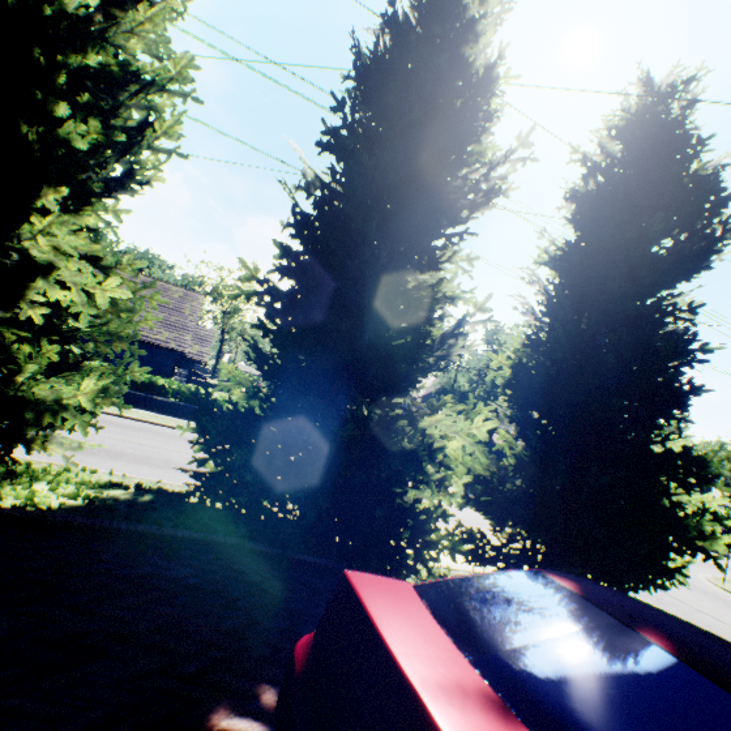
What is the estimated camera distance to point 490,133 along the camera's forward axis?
6822 mm

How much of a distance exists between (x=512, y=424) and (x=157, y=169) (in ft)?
29.4

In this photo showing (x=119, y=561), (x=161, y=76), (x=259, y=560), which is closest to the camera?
(x=119, y=561)

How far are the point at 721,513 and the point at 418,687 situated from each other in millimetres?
64155

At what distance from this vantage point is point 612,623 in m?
1.95

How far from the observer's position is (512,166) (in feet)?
22.7

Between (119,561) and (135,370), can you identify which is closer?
(119,561)

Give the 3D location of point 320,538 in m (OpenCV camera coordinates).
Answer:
(-0.69, 2.62, 6.31)

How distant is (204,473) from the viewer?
21.1ft

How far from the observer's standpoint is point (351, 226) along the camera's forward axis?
21.7 feet

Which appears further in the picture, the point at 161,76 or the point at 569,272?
the point at 569,272

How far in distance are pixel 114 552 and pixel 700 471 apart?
29.2 feet

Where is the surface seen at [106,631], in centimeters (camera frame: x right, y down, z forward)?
(-178, 182, 282)

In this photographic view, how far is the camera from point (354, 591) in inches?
79.7

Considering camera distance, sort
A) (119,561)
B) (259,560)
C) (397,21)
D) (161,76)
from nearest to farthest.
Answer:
(119,561)
(259,560)
(161,76)
(397,21)

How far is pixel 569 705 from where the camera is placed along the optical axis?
1.50 m

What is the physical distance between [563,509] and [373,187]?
22.0 ft

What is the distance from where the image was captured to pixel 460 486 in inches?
288

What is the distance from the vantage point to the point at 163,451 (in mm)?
13983

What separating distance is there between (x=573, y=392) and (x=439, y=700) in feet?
26.7

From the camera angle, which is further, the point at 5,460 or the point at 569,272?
the point at 569,272

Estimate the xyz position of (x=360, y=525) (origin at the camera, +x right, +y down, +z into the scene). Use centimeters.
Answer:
(-7, 226, 592)

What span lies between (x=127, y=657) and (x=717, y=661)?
3.21 metres
